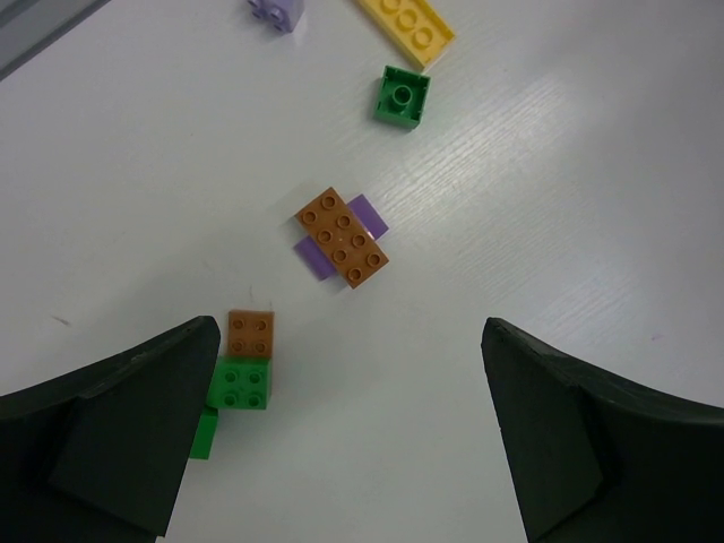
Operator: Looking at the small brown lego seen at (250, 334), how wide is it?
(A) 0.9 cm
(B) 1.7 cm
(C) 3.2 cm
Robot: C
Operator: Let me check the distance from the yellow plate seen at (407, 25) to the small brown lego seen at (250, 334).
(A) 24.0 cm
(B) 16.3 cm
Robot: A
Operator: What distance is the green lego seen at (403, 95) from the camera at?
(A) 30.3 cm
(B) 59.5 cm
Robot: A
